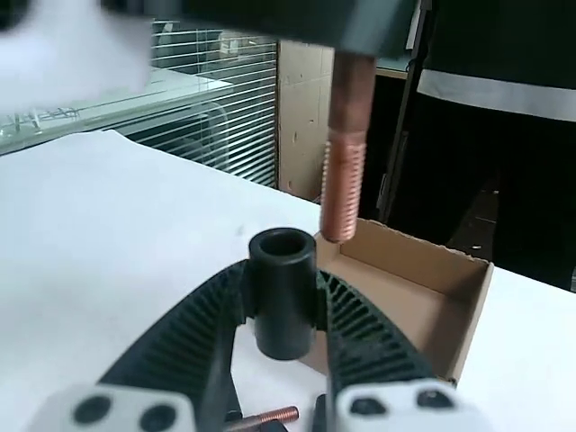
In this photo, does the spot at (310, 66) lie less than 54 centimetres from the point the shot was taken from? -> no
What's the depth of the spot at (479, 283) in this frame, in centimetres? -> approx. 37.0 centimetres
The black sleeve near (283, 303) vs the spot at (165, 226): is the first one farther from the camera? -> no
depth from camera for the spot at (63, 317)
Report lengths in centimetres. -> approx. 34.4 centimetres
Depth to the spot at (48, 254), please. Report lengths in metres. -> approx. 0.414 metres
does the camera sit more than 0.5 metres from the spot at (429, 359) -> no
